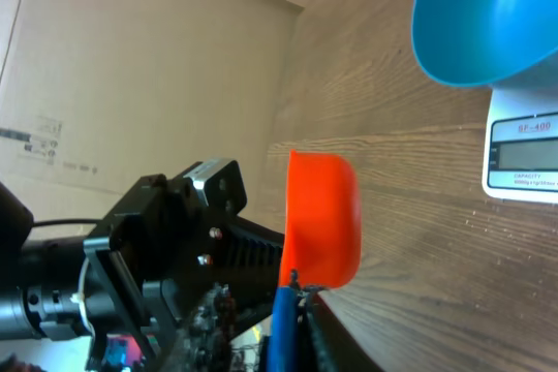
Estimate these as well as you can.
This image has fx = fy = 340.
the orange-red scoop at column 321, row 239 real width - 0.033 m
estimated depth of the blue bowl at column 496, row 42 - 0.263 m
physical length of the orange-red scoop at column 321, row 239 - 0.058 m
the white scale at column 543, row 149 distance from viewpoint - 0.238 m
